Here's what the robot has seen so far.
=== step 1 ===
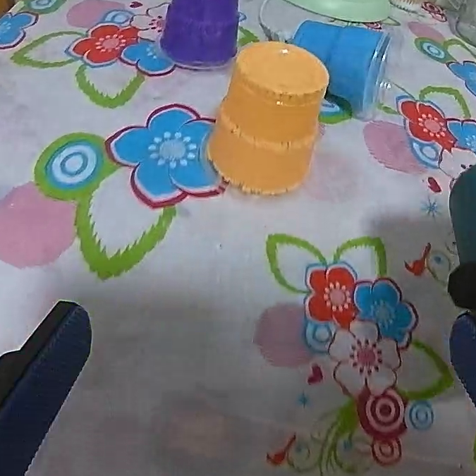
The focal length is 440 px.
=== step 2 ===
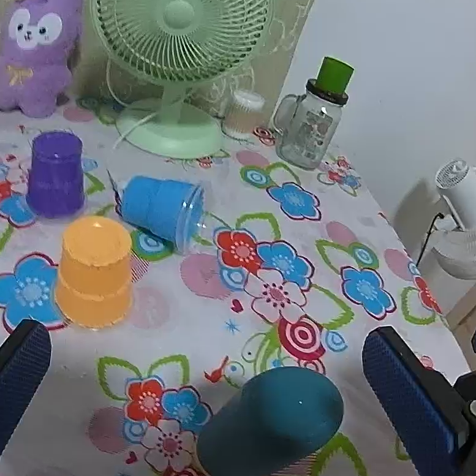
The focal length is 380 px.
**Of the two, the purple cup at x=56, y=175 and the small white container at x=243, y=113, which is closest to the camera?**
The purple cup.

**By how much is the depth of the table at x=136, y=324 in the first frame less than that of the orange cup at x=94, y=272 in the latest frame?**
6.0 centimeters.

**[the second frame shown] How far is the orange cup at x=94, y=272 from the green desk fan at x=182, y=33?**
28.8 centimeters.

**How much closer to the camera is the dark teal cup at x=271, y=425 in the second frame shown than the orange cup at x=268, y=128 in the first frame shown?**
6.8 centimeters.

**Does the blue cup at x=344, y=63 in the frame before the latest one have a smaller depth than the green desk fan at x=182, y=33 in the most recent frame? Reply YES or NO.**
YES.

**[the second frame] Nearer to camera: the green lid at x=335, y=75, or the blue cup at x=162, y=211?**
The blue cup.

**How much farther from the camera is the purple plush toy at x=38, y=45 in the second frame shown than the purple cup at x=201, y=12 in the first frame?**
16.5 centimeters.

